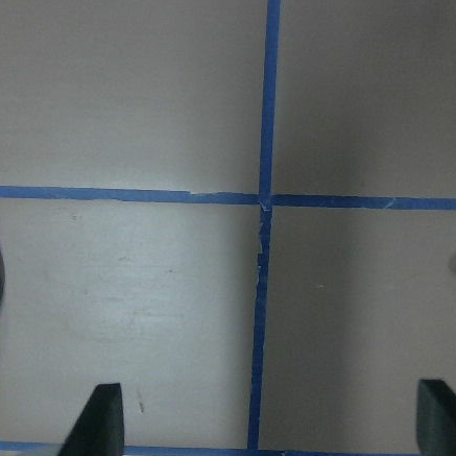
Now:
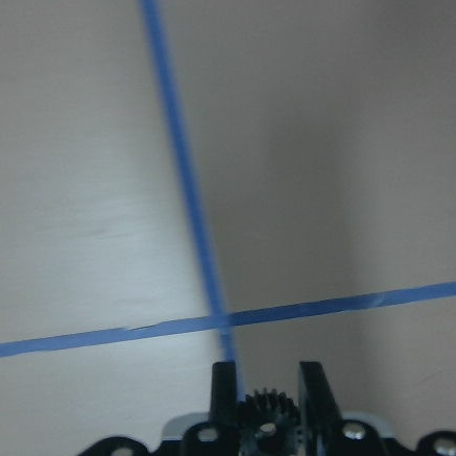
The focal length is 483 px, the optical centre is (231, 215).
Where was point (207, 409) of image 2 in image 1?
[239, 273]
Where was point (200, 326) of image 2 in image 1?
[249, 200]
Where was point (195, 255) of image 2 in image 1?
[257, 141]
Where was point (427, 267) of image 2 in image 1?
[432, 183]
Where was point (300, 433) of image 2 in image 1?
on the gripper
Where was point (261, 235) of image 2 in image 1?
[311, 134]
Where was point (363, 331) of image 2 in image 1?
[375, 227]
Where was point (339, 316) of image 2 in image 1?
[358, 211]
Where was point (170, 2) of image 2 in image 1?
out of view
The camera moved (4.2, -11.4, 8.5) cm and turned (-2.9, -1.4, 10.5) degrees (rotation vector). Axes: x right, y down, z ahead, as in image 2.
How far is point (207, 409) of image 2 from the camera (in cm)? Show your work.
Match in image 1: (239, 273)
Lens distortion: small
Corrected for the turn = (239, 273) rotated by (2.9, 1.4, -10.5) degrees = (259, 245)
Disparity in y = 245 - 409 = -164 px
Pixels from centre = 245 - 215 = 30 px
Depth = (focal length * move down - pixels from centre * move ahead) / disparity = (483 * (-11.4) - 30 * 8.5) / (-164) = (-5506.2 - 255) / (-164) = -5761.2 / (-164) = 35.1 cm
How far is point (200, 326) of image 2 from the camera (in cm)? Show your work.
Match in image 1: (249, 200)
Lens distortion: small
Corrected for the turn = (249, 200) rotated by (2.9, 1.4, -10.5) degrees = (256, 171)
Disparity in y = 171 - 326 = -155 px
Pixels from centre = 171 - 215 = -44 px
Depth = (focal length * move down - pixels from centre * move ahead) / disparity = (483 * (-11.4) - (-44) * 8.5) / (-155) = (-5506.2 - (-374)) / (-155) = -5132.2 / (-155) = 33.1 cm
